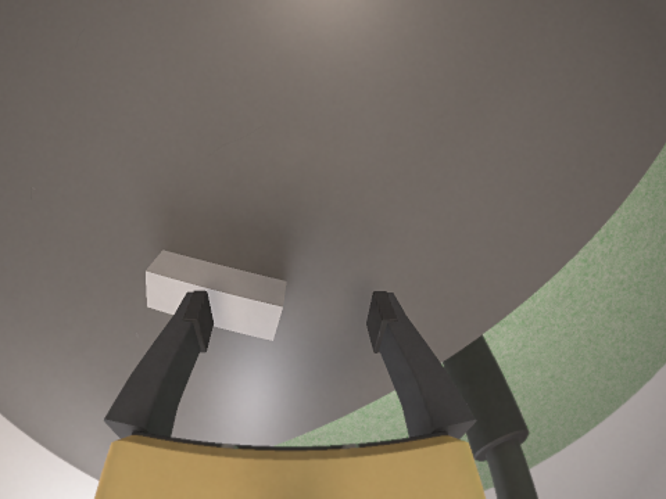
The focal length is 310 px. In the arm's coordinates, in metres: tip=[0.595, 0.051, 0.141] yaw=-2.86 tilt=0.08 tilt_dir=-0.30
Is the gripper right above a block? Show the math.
Block: pixel (226, 289)
Going straight down, the gripper lands at: (295, 261)
Offset right in the image ≈ -0.039 m
Offset up in the image ≈ -0.008 m
Image right, in the arm's axes = (cos(yaw), sin(yaw)) = (cos(-2.86), sin(-2.86)) = (-0.961, -0.278)
Image up, in the arm's axes = (-sin(yaw), cos(yaw)) = (0.278, -0.961)
Move = offset right × image right + offset up × image up = -0.039 × (-0.961, -0.278) + (-0.008) × (0.278, -0.961) = (0.035, 0.019) m
New position = tip + move = (0.595, 0.051) + (0.035, 0.019) = (0.630, 0.070) m
Length of the move = √(0.035² + 0.019²) = 0.040 m
Lined up (within 0.02 m)? 0.040 ≥ 0.02, so no
